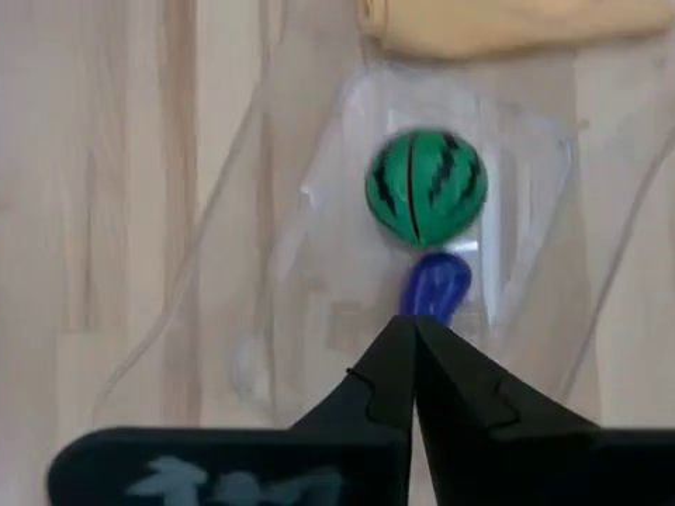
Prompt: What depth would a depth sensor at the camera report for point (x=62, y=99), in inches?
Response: Roughly 12.0in.

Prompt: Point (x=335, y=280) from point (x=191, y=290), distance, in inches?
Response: Roughly 3.5in.

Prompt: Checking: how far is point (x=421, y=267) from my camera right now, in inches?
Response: Roughly 9.3in.

